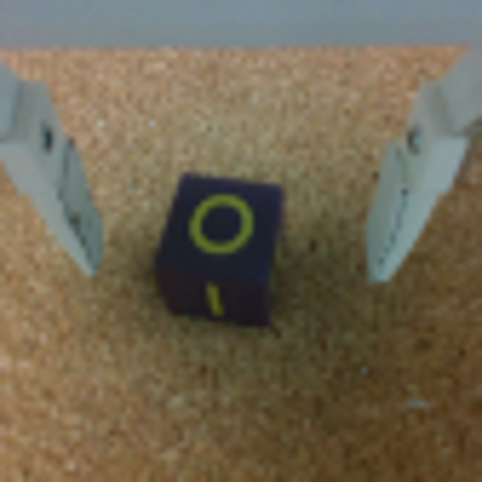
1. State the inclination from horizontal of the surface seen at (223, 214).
2°
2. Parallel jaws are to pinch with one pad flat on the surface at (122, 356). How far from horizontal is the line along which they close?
90°
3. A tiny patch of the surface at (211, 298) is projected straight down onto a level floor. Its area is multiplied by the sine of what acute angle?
0°
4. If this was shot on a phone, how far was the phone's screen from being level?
33°
